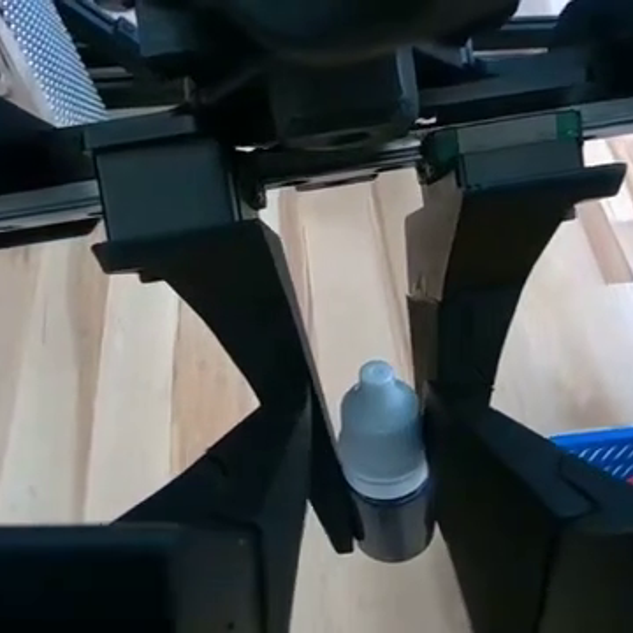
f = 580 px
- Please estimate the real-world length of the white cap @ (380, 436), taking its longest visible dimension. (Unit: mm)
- 26 millimetres
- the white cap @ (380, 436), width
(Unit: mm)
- 15 millimetres
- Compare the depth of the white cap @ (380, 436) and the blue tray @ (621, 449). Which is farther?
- the blue tray
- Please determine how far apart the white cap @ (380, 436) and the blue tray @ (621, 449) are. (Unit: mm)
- 209 millimetres
